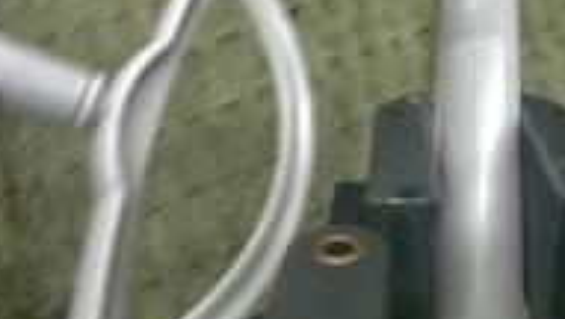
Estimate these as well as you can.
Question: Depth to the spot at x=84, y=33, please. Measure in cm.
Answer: 25.2 cm

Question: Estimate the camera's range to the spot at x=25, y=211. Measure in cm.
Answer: 22.3 cm

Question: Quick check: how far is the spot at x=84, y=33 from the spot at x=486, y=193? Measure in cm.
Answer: 19.8 cm

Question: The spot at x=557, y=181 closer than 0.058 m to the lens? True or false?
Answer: false

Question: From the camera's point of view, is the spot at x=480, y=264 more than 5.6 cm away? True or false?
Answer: true

